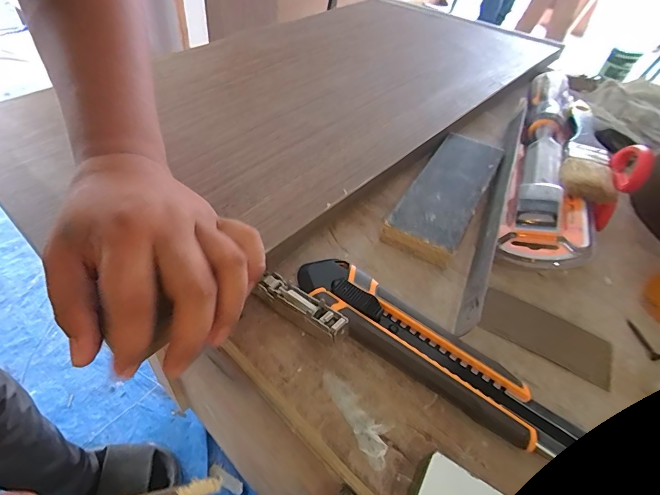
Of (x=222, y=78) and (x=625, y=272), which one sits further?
(x=222, y=78)

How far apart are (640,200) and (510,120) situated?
0.152 metres

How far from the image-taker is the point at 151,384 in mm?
912

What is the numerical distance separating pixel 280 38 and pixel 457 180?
34.2cm

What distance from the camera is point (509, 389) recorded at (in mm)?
233

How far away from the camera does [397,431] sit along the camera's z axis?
0.719 ft

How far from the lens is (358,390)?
0.231m

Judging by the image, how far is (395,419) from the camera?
0.731ft

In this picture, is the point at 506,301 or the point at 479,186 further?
the point at 479,186

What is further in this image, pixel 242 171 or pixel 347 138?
pixel 347 138

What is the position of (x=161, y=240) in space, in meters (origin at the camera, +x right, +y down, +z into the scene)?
(-0.086, -0.004, 0.186)

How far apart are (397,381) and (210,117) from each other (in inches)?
12.06

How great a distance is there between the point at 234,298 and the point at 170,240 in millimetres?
44

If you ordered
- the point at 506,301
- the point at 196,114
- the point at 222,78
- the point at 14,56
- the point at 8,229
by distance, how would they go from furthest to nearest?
the point at 14,56 → the point at 8,229 → the point at 222,78 → the point at 196,114 → the point at 506,301

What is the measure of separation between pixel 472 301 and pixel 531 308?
0.060 m

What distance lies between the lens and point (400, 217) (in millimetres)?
311

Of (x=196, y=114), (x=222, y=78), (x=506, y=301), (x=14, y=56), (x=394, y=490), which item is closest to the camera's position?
(x=394, y=490)

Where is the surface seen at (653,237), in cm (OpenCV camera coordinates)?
(28.1, -0.9, 35.8)

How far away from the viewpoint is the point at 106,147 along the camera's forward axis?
22.6 centimetres

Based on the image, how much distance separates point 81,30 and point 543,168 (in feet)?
1.286

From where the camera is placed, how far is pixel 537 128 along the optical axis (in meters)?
0.401

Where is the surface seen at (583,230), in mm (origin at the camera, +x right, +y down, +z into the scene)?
(186, -12, 297)

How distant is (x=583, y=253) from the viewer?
0.286 m
